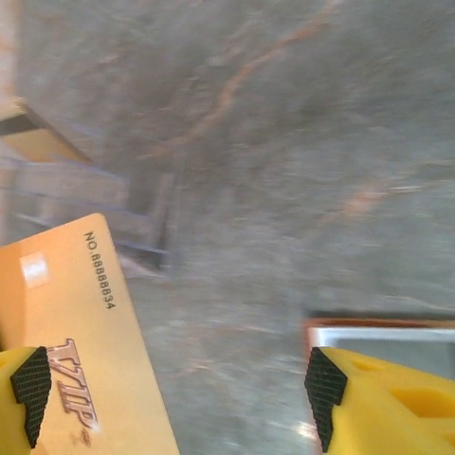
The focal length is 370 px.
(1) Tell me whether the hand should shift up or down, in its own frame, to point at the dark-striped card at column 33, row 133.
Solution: up
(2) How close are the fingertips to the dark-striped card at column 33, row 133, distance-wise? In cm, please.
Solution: 18.2
